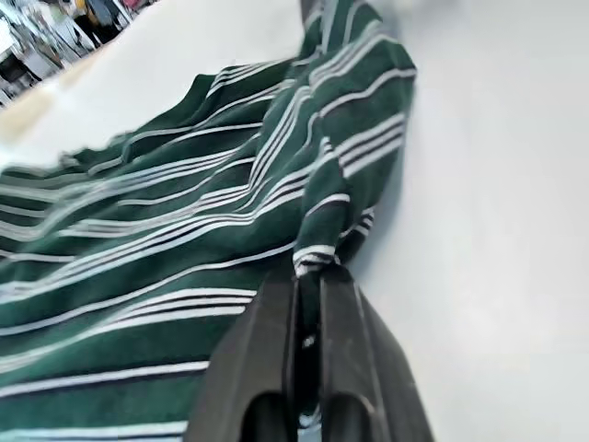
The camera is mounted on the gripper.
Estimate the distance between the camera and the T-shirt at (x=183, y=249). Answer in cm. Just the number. 13.7
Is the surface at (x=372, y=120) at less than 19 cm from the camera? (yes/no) Yes.
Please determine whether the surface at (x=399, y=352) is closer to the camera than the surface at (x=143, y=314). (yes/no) Yes.
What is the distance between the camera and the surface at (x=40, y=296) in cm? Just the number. 15.1
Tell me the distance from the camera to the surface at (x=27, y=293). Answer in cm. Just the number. 15.6
